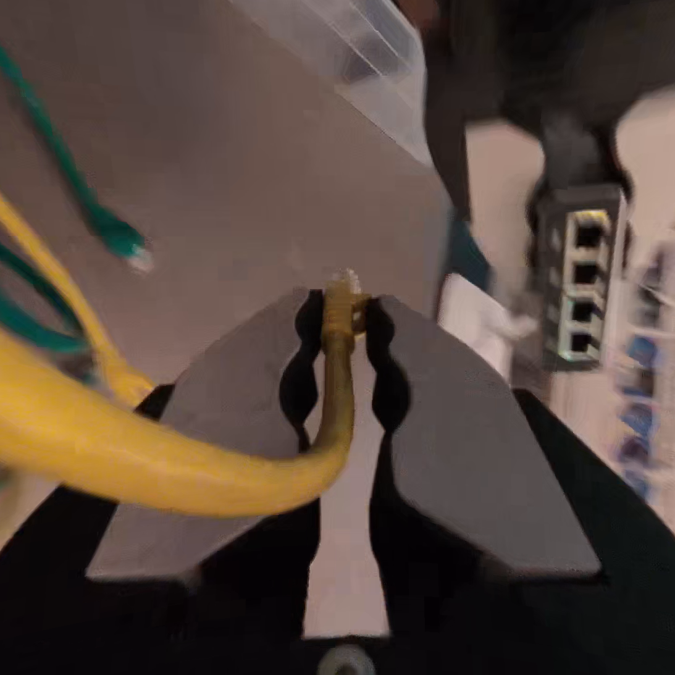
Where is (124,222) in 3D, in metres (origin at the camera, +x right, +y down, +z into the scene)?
(-0.117, -0.063, 0.277)

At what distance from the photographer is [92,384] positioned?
0.894 feet

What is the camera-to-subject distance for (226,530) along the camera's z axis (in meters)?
0.069

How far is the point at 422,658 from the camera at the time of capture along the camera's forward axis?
2.04 inches

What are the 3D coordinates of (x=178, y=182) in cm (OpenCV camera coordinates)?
(-9.8, -9.6, 31.0)

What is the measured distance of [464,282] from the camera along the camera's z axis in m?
0.567

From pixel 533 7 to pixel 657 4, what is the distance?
27mm

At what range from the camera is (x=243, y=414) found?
9.0 cm

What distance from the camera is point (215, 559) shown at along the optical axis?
67 millimetres

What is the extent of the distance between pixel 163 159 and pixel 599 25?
255 millimetres

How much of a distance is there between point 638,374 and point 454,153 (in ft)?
1.087

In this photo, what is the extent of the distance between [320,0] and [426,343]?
11.90 inches

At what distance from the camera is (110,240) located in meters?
0.271

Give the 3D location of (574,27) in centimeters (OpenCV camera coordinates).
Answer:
(5.6, -7.3, 11.4)

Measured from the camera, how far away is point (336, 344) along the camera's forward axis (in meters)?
0.119

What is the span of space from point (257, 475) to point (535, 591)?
0.038 metres

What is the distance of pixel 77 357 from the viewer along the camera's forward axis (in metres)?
0.267
